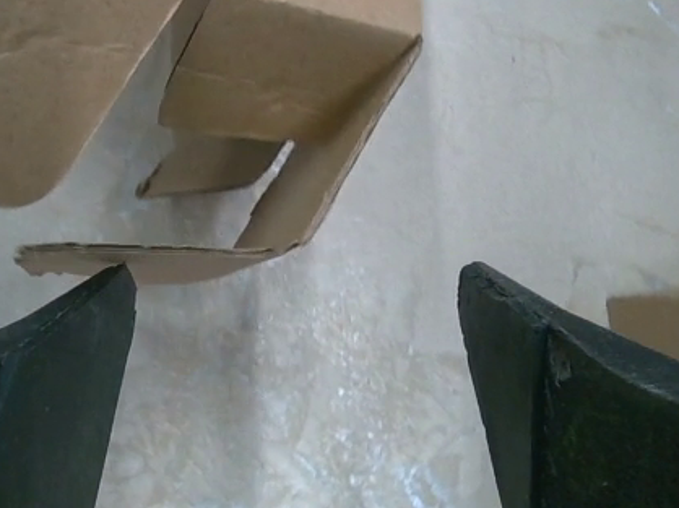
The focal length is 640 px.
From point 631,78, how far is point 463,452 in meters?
0.18

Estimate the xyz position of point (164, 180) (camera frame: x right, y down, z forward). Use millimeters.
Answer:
(-62, -26, 221)

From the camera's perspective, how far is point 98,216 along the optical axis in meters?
0.22

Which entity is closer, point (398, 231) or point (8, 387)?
point (8, 387)

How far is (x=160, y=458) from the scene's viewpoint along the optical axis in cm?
22.4

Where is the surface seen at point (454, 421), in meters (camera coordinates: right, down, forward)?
(0.044, 0.065, 0.257)

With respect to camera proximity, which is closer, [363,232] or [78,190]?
[78,190]

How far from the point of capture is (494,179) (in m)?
0.27

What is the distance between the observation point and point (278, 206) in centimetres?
15.4

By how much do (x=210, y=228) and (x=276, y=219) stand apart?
0.301ft

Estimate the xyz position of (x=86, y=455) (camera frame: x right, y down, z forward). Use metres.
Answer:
(-0.047, 0.038, 0.118)

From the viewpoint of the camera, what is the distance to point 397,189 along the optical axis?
25.7cm

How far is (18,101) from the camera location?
3.53 inches

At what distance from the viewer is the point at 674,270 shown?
0.960ft

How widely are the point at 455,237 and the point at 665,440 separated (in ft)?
0.64

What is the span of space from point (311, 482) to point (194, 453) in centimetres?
4.5

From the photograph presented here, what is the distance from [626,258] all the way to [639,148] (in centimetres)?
5.1

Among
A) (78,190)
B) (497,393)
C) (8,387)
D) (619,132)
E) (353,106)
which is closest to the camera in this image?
(8,387)

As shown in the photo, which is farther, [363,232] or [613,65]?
[613,65]

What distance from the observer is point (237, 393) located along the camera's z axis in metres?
0.23

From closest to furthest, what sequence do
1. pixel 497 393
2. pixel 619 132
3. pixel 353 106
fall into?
1. pixel 497 393
2. pixel 353 106
3. pixel 619 132

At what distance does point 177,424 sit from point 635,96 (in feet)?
0.80

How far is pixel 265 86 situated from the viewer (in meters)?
0.13
